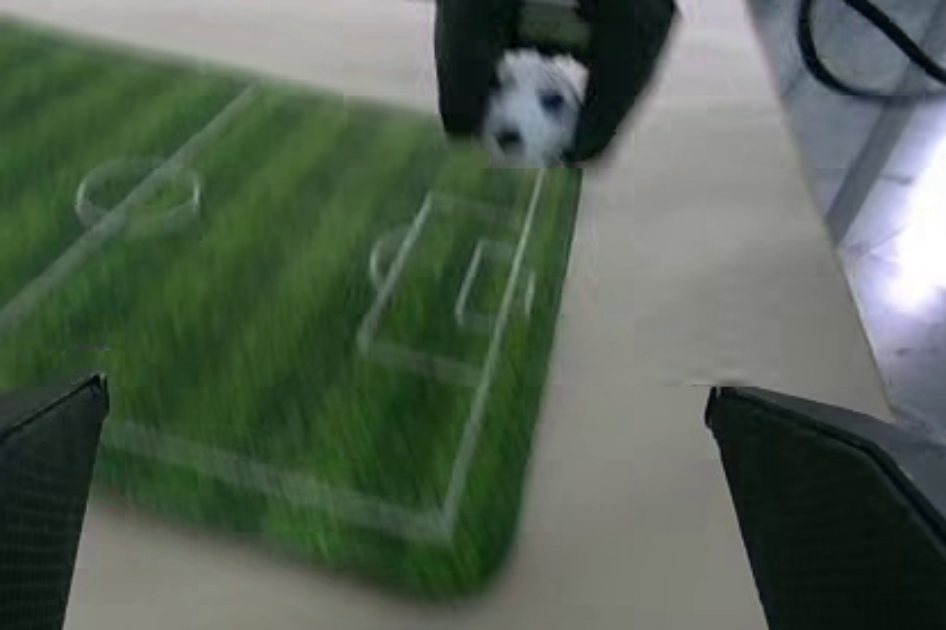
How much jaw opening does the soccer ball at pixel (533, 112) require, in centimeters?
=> I'd estimate 1.9 cm.
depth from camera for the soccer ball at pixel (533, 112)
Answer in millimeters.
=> Somewhere near 192 mm.
